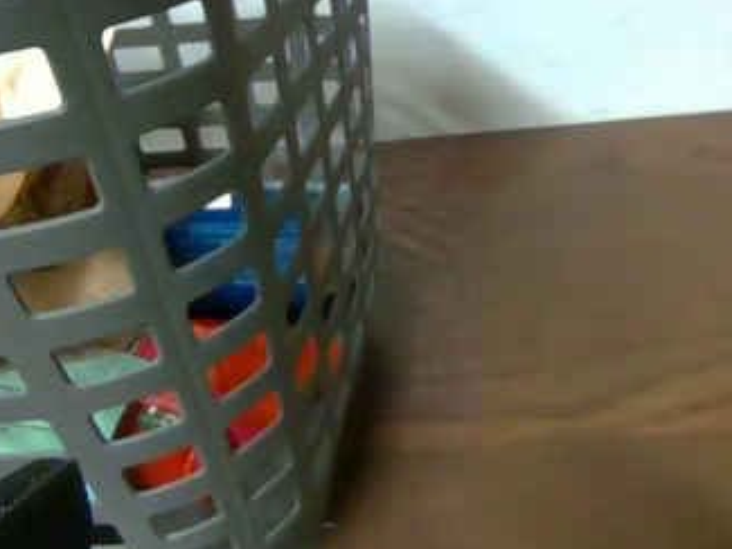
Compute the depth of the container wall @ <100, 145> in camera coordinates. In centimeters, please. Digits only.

15.2

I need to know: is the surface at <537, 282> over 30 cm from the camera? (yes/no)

yes

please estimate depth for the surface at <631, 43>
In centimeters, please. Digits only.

55.8

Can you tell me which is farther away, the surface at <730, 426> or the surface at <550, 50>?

surface at <550, 50>

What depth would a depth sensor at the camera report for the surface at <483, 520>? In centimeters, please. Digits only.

29.6

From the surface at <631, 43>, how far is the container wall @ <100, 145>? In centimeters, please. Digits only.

51.1

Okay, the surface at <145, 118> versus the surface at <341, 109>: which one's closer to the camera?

surface at <145, 118>

